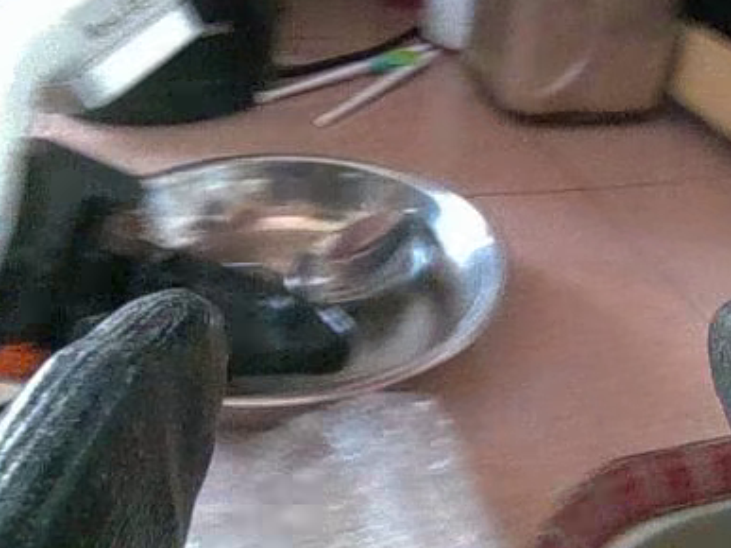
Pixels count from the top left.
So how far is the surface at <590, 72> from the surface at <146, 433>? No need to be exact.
42 cm.

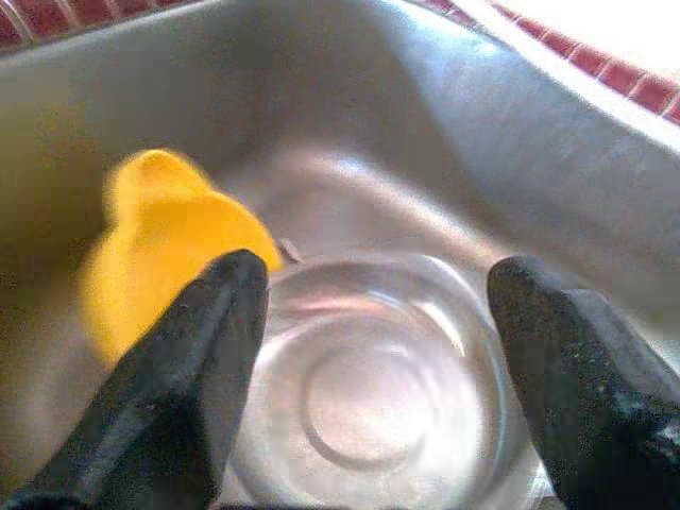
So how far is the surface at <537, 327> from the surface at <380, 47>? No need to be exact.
24 cm.

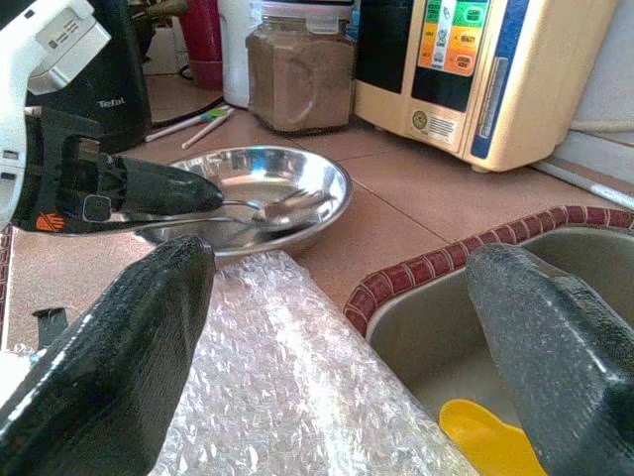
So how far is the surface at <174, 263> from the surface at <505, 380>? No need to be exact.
7 cm.

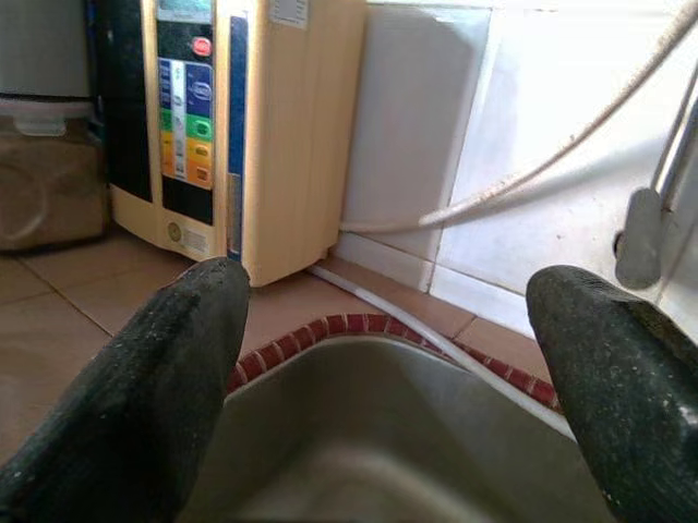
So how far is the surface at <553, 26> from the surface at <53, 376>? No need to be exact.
45 cm.

